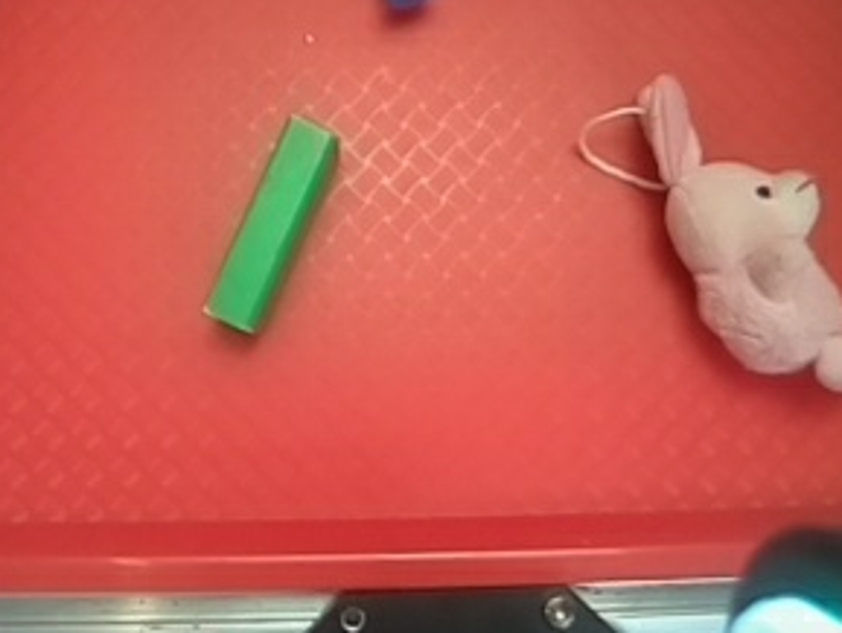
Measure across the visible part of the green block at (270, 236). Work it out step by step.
Actual span ≈ 6.0 cm
Edge pixels: (229, 328), (321, 126)
Span in the image = sqrt((321 - 229)^2 + (328 - 126)^2) = 222 px
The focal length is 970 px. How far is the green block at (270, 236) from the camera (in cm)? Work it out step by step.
Distance = focal length * actual span / span in the image = 970 * 6.0 / 222 = 26.2 cm
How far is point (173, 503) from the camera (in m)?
0.276
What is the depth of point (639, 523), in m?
0.276
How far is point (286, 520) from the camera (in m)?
0.277
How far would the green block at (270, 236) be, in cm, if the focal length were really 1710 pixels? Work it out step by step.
Distance = focal length * actual span / span in the image = 1710 * 6.0 / 222 = 46.2 cm
